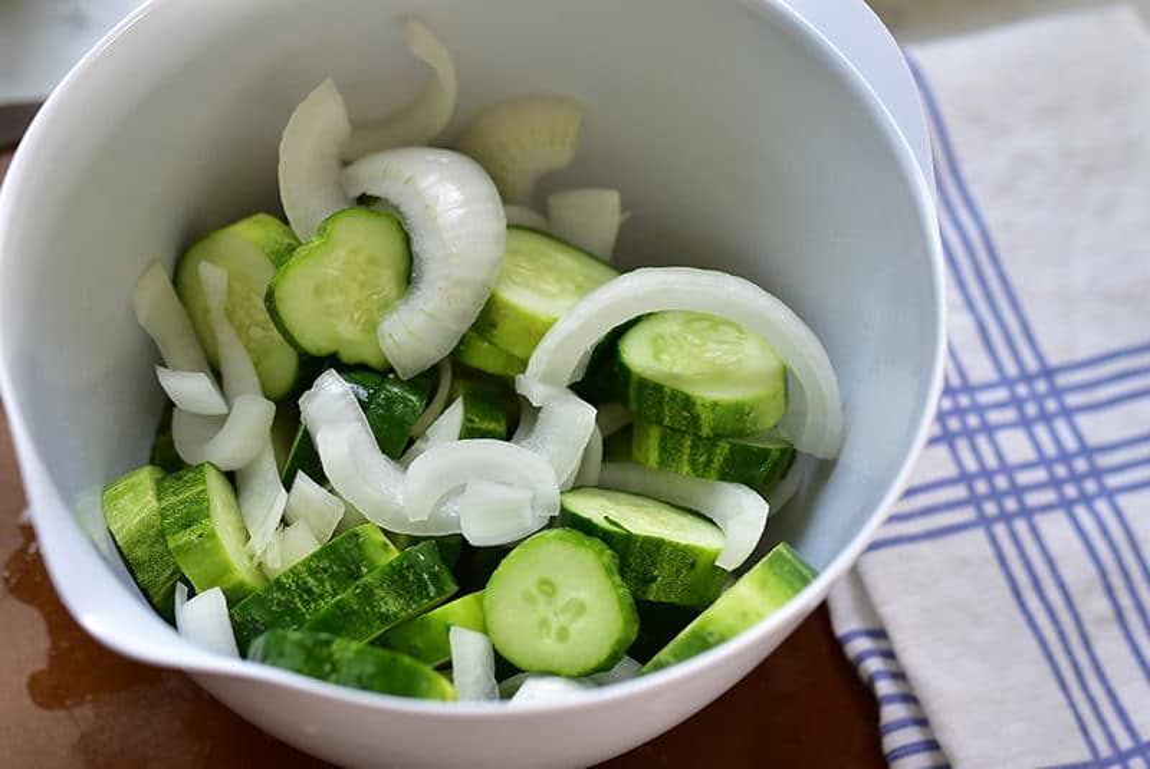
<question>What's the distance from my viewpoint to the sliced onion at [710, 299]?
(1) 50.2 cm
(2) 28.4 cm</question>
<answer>1</answer>
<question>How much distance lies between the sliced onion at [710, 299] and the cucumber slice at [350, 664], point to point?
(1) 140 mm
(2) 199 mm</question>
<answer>1</answer>
